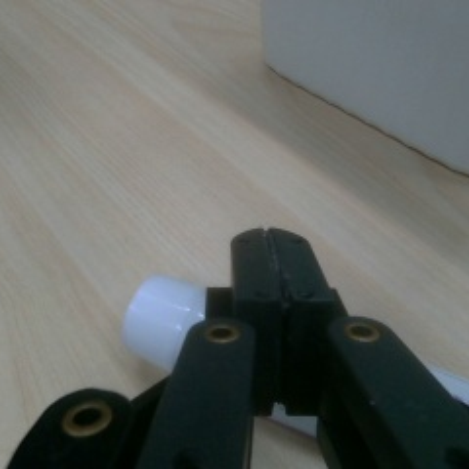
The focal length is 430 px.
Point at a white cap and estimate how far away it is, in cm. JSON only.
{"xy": [167, 305], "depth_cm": 12.7}
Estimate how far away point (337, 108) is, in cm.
21.2
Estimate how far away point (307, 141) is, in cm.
20.1
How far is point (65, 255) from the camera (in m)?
0.17
